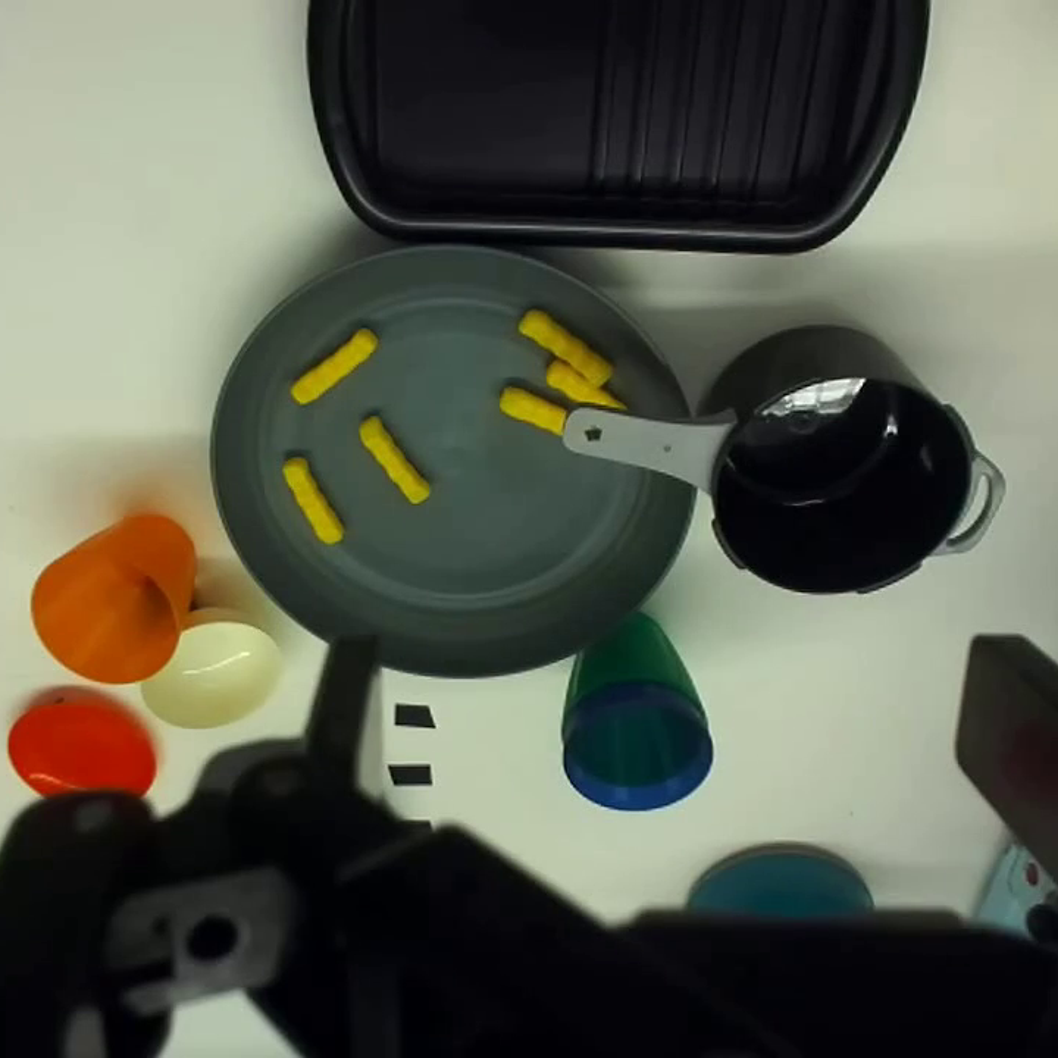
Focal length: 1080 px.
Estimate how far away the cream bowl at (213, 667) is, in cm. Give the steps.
Actual span ~ 7.5 cm
Opposite edges: (173, 724), (259, 628)
Span in the image = sqrt((259 - 173)**2 + (724 - 628)**2) = 129 px
Depth = focal length * actual span / span in the image = 1080 * 7.5 / 129 = 62.8 cm
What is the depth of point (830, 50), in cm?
46.3
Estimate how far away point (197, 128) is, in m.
0.500
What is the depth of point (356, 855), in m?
0.096
